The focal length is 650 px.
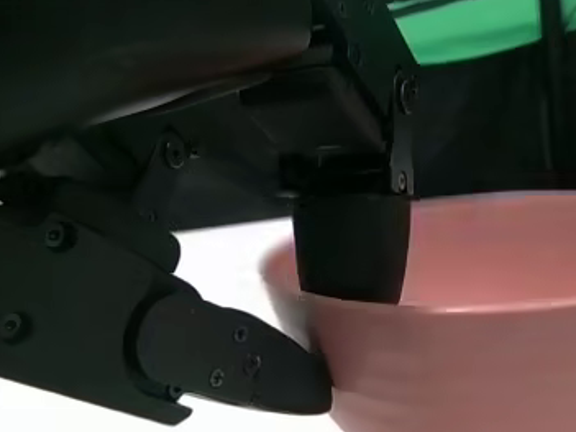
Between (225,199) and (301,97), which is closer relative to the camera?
(301,97)

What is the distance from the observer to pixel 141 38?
6.7cm

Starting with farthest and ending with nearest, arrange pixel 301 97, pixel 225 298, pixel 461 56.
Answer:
pixel 461 56 > pixel 225 298 > pixel 301 97

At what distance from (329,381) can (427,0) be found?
1.05 m

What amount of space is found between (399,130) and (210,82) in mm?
62

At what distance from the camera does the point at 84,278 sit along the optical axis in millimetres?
94

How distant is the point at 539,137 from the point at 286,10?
2.337 feet

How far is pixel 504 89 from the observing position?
0.72m

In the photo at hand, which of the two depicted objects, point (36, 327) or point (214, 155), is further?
point (214, 155)

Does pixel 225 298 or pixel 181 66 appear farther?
pixel 225 298

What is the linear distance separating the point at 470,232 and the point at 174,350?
0.475 feet

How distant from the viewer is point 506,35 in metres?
0.72

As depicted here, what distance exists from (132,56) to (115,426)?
1.026 feet

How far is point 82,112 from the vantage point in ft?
0.21

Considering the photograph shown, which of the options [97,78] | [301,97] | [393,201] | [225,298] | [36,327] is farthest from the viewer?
[225,298]

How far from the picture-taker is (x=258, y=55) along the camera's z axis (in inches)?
3.20

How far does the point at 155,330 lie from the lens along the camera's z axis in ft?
0.33

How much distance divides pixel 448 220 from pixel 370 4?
122 millimetres

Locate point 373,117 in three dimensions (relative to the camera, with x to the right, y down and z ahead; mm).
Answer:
(16, -19, 123)

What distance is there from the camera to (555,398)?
12.0 centimetres

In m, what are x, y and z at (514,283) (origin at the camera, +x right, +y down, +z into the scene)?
(0.076, 0.023, 0.213)

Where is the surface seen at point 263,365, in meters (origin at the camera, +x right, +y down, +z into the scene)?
(-0.005, 0.028, 0.122)

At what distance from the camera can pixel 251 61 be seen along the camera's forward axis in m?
0.08
